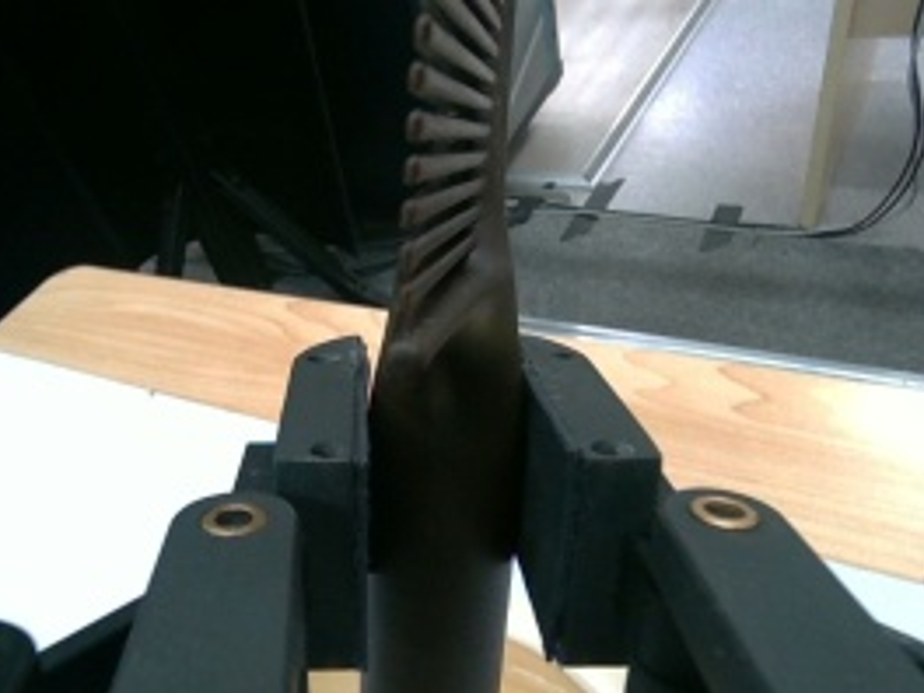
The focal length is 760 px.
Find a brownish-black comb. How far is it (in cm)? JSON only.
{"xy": [446, 393], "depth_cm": 8.9}
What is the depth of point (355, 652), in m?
0.09
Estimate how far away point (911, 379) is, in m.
1.13
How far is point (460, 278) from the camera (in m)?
0.09
